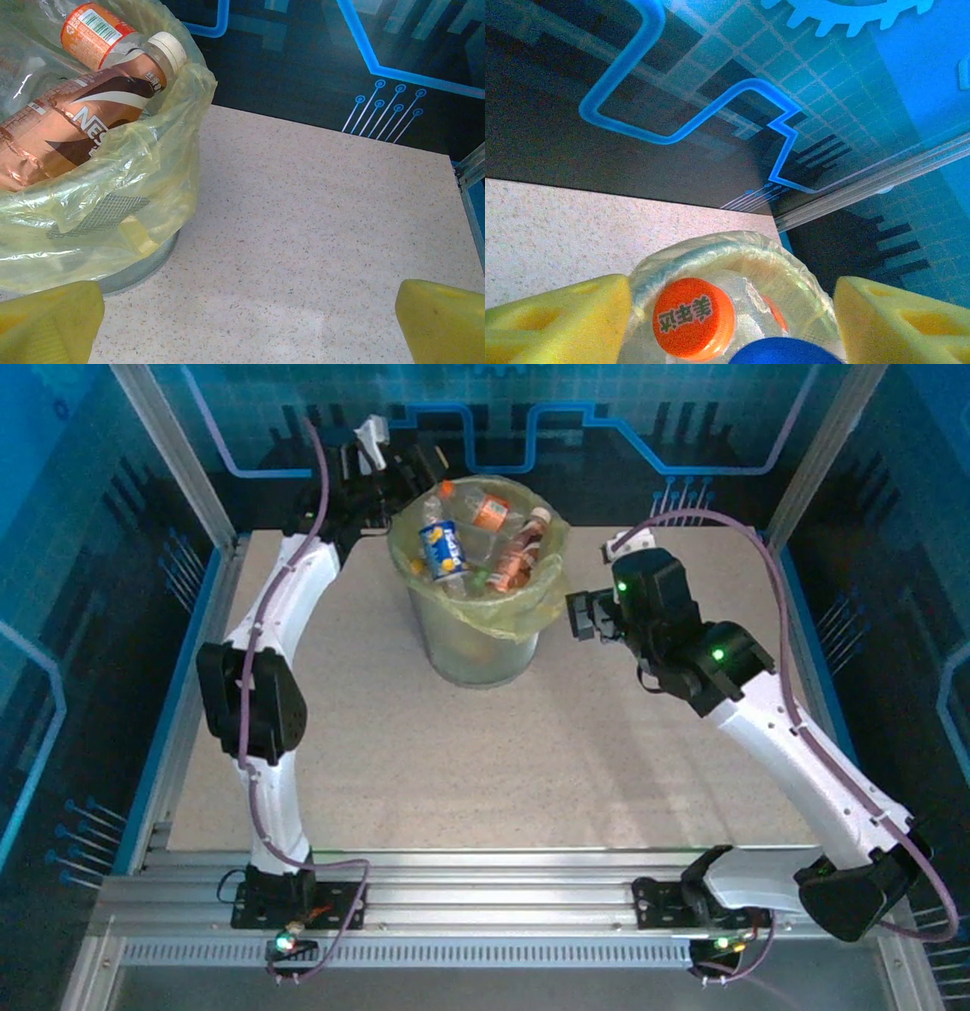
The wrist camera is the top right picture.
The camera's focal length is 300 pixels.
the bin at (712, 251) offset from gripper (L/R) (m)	0.010 to the left
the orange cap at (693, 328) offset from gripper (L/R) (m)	0.014 to the left
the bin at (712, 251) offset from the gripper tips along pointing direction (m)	0.056
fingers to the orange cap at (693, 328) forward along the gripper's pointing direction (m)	0.007
